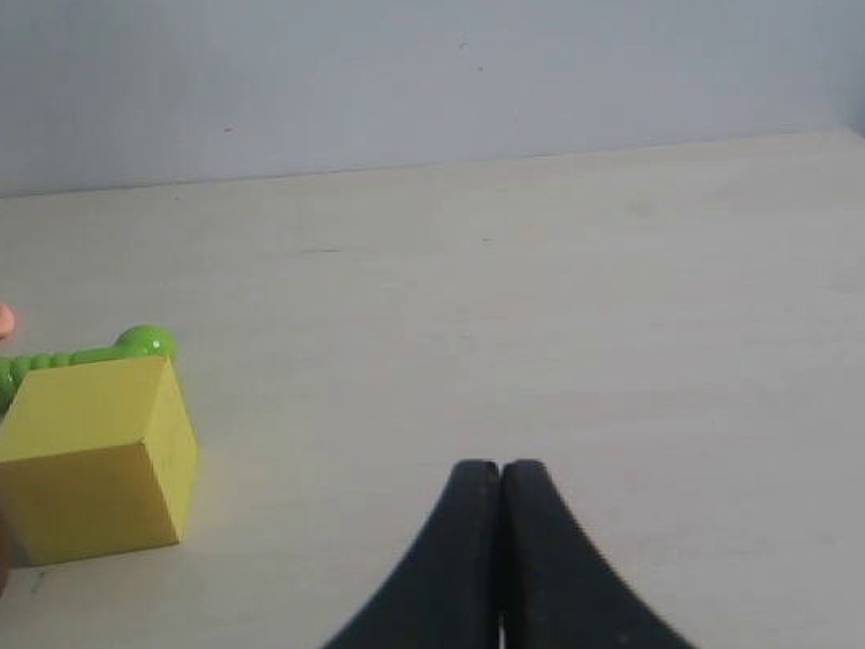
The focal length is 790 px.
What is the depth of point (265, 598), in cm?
32.3
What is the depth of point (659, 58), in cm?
67.2
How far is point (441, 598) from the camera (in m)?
0.08
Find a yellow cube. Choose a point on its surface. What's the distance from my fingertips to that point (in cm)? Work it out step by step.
Where the fingertips would meet: at (502, 520), depth ~ 12.0 cm
Yellow cube: at (92, 459), depth ~ 31.7 cm
Forward = object depth - fingertip depth = 31.7 - 12.0 = 19.7 cm
Right of the fingertips ~ -15.9 cm
Down from the fingertips ~ 3.0 cm
Total distance = sqrt(forward**2 + right**2 + down**2) = sqrt(19.7**2 + (-15.9)**2 + 3.0**2) = 25.5 cm
